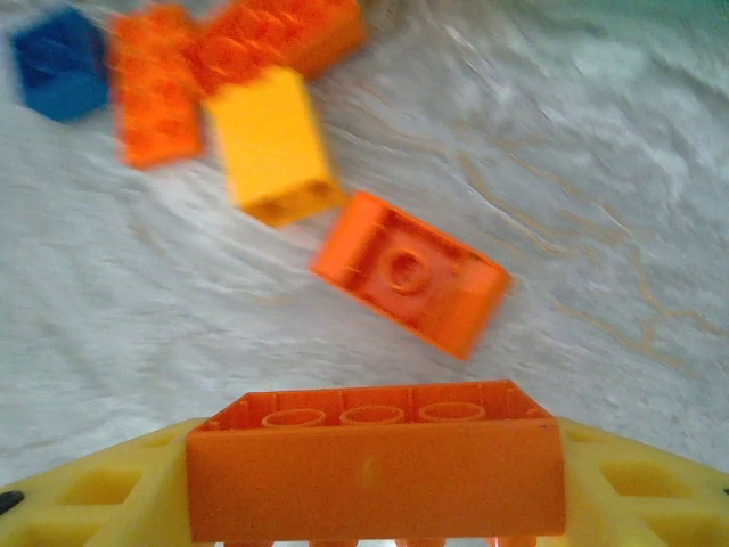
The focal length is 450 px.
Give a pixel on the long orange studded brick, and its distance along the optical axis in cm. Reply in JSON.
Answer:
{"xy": [376, 473], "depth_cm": 6.4}

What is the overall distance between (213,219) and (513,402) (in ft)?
0.439

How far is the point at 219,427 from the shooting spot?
0.275 ft

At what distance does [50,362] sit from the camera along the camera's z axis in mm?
180

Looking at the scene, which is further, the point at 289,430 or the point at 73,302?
the point at 73,302

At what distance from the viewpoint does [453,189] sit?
161mm

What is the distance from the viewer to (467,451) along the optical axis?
0.210 feet

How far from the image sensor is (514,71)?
0.162m

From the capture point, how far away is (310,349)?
163 mm

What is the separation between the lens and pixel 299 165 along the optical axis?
138 mm

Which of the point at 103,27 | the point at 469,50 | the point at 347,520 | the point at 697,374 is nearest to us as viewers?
the point at 347,520

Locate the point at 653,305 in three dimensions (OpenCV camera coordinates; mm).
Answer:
(95, 11, 145)

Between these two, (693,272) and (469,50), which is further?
(469,50)

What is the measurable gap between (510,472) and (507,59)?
149 millimetres

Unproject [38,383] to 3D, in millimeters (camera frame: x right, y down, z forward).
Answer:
(-134, 45, 180)

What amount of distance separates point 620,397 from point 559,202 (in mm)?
68

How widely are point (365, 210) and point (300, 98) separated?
0.041 meters

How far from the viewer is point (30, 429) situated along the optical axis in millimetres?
178
